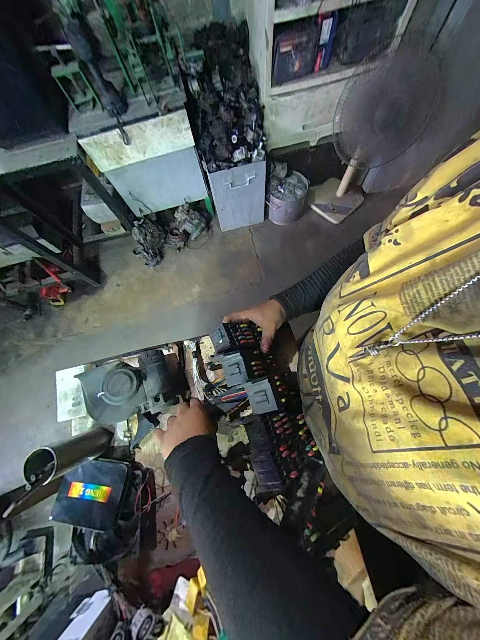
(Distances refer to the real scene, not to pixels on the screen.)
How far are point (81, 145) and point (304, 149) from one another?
1.156m

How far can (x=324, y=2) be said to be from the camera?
0.731 metres

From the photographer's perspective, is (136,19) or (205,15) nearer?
(136,19)

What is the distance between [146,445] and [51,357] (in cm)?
135.5

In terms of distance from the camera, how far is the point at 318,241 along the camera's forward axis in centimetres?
146.0

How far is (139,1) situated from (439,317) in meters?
1.424

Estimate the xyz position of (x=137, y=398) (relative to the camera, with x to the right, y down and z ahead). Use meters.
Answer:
(-0.189, 0.145, 0.397)

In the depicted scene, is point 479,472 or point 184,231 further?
point 184,231

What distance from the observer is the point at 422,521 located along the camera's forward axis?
14.6 cm

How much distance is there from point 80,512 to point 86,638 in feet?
0.473

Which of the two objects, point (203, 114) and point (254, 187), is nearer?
point (203, 114)

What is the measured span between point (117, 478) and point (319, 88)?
1547 mm

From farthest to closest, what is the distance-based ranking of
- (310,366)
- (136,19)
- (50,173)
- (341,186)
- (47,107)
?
(341,186), (50,173), (47,107), (136,19), (310,366)

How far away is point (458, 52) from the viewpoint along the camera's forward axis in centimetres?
86.6

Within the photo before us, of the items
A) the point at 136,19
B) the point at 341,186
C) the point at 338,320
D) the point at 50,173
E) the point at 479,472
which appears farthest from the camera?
the point at 341,186

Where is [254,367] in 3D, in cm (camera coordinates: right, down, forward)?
(2.3, 7.2, 32.6)

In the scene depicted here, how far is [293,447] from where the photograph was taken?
317mm

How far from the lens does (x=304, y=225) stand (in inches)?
58.31

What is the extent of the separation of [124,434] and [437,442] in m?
0.485

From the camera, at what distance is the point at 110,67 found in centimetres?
107.2

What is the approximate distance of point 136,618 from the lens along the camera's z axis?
30.3 cm

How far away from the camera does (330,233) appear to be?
1458 millimetres

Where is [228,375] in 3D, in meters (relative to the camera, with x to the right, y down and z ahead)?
(-0.017, 0.081, 0.315)
